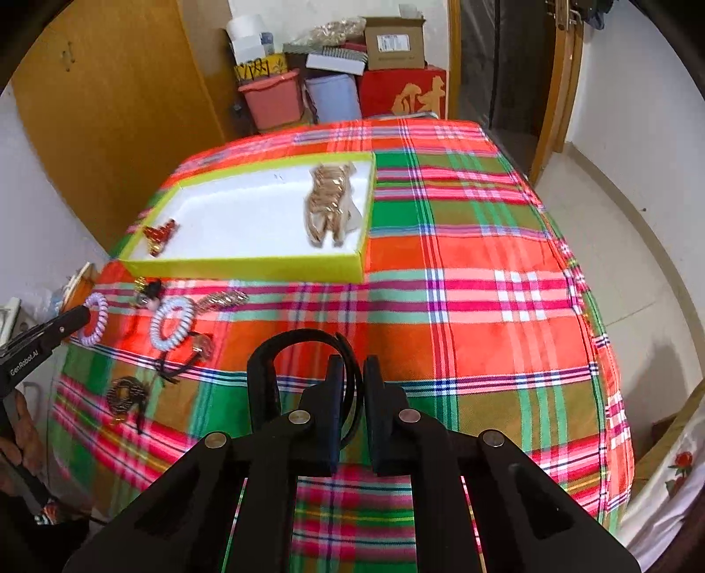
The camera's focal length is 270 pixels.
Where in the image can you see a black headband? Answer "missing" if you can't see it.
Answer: (279, 345)
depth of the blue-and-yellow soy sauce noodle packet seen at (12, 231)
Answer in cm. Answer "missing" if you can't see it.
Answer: missing
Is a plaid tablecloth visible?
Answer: yes
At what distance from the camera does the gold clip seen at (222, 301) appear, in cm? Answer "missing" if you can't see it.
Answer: 21.2
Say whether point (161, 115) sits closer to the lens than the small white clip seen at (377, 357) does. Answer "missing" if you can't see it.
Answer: missing
